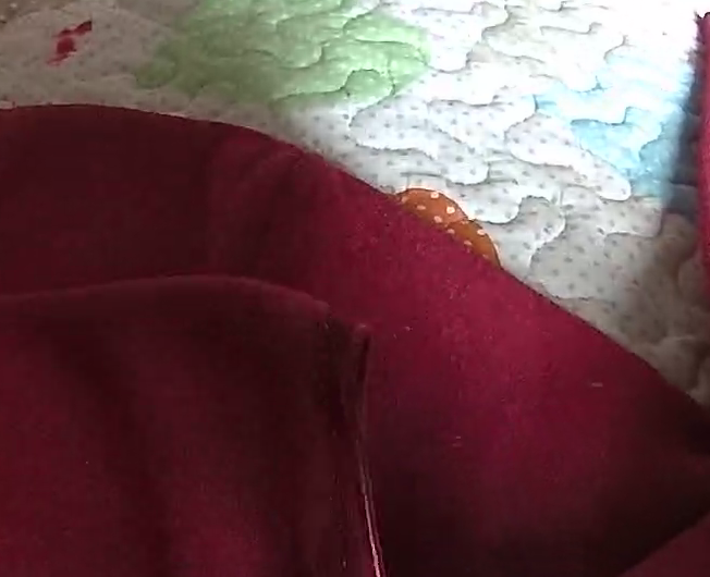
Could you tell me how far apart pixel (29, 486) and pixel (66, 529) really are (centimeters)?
1.2 cm
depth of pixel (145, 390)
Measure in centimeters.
12.4 cm
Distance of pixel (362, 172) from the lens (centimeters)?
19.4 cm
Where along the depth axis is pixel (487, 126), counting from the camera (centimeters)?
21.0 cm
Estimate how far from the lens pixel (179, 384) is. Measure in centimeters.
12.4 cm
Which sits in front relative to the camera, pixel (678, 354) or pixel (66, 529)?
Pixel (66, 529)
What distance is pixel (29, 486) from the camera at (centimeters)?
11.4 cm
